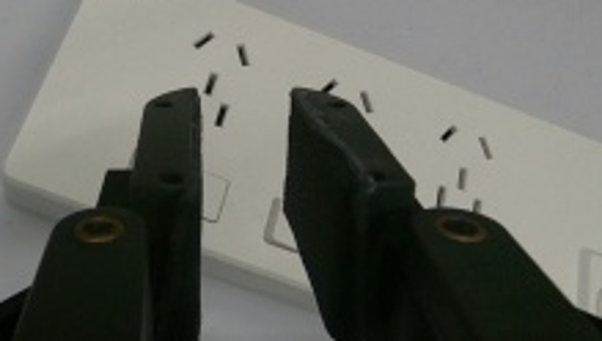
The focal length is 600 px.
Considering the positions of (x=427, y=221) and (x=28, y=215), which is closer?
(x=427, y=221)

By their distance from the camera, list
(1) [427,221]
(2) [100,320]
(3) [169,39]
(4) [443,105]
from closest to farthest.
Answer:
(2) [100,320], (1) [427,221], (3) [169,39], (4) [443,105]

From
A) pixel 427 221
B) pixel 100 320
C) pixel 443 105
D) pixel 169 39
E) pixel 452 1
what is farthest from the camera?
pixel 452 1

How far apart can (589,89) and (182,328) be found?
0.788 ft

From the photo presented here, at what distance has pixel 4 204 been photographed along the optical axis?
177 mm

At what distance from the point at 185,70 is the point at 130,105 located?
2.2cm

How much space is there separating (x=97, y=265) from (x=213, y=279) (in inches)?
5.11

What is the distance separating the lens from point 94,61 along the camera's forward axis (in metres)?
0.177

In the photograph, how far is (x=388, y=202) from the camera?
8.3 centimetres

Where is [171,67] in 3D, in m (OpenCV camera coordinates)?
(-0.041, -0.033, 0.185)

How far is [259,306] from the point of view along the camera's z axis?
0.641 ft

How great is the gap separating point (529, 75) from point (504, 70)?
11 mm

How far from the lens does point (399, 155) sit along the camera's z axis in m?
0.201

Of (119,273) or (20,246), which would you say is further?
(20,246)

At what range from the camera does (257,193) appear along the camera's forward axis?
18.1 cm

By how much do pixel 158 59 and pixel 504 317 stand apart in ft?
0.475

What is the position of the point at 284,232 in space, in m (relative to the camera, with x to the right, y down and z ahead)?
(-0.006, 0.018, 0.177)

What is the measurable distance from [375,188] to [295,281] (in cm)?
10.1

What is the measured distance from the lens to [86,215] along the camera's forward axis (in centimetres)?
7.4

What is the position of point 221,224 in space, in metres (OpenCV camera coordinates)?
(-0.024, 0.016, 0.174)

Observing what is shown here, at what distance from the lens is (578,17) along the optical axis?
285mm

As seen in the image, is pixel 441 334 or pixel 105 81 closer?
pixel 441 334

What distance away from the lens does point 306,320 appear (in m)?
0.200
